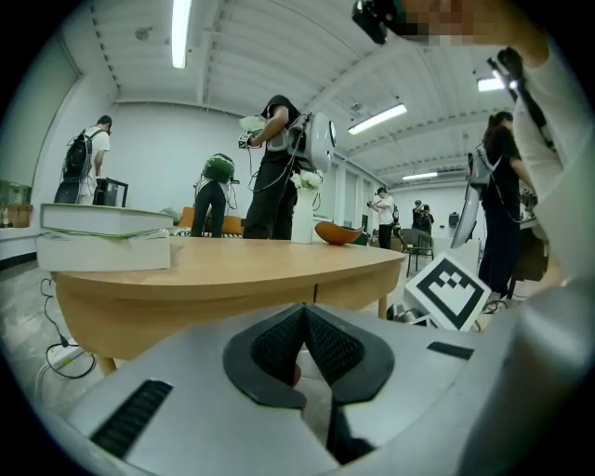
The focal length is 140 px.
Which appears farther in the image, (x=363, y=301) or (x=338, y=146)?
(x=338, y=146)

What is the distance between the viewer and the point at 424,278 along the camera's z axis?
0.315 feet

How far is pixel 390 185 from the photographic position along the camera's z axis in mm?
4940

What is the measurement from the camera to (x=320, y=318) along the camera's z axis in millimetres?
85

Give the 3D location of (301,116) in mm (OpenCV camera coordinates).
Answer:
(6, -733, 706)

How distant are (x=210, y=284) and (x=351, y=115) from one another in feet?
11.064

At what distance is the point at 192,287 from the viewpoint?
105 mm

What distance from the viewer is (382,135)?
257.8 centimetres

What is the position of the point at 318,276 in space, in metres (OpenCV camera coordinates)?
(0.024, 0.055, 0.186)

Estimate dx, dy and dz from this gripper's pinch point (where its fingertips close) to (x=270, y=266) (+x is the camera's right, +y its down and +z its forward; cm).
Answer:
(-5.3, -0.9, 9.1)

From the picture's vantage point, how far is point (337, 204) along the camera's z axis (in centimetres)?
396.4

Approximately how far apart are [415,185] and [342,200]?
3133mm

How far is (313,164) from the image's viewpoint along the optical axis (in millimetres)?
726

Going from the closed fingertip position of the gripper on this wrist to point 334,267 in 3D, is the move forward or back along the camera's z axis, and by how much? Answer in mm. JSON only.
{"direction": "forward", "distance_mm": 115}

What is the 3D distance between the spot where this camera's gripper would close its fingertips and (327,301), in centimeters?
15.7

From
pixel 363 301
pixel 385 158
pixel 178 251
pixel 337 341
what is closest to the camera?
pixel 337 341

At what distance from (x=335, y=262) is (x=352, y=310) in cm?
14.0

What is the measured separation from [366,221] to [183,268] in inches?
212.40

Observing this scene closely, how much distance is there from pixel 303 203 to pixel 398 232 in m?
1.929

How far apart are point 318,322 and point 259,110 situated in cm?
345.3

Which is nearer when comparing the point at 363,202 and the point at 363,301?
the point at 363,301

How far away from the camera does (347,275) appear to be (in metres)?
0.220

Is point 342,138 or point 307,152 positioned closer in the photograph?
point 307,152

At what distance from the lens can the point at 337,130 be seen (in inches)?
107.37

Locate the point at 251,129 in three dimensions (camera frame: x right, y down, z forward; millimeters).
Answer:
(-354, -767, 834)

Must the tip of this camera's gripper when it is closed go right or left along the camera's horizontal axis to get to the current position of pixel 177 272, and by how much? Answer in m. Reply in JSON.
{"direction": "left", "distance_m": 0.145}

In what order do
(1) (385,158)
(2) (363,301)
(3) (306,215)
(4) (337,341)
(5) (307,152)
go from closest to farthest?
1. (4) (337,341)
2. (2) (363,301)
3. (3) (306,215)
4. (5) (307,152)
5. (1) (385,158)
